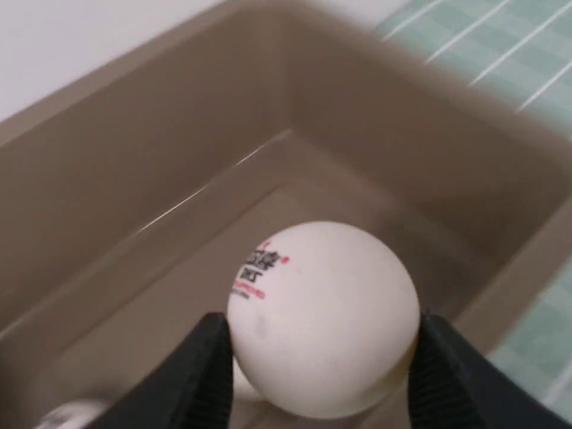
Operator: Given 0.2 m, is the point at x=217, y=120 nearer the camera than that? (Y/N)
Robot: N.
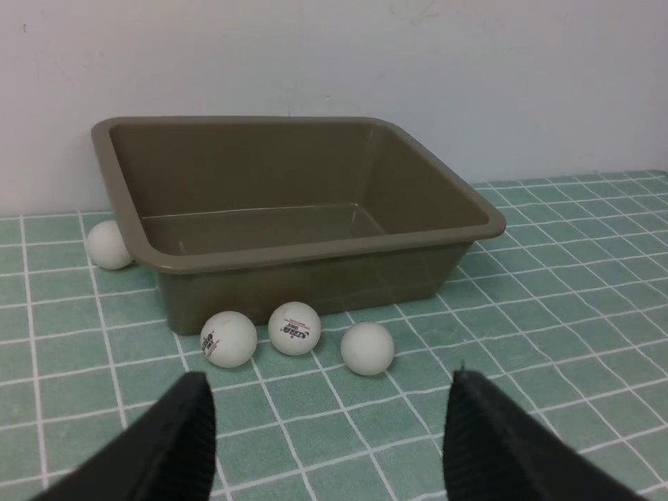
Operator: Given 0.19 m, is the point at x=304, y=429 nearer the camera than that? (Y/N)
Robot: N.
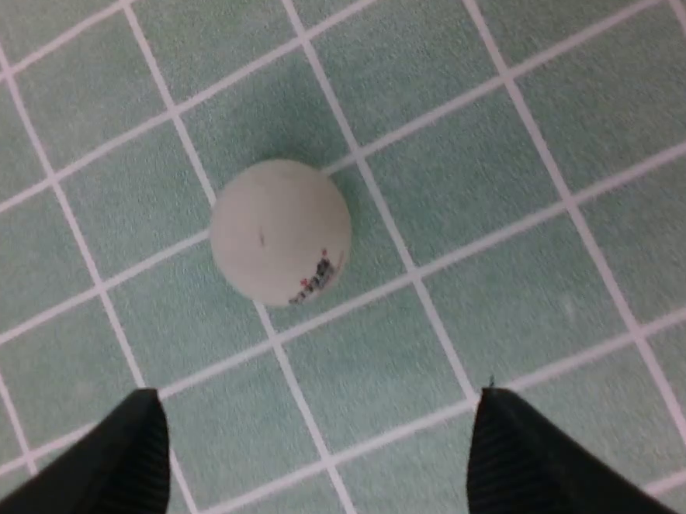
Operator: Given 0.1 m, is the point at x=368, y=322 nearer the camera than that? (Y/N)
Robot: N.
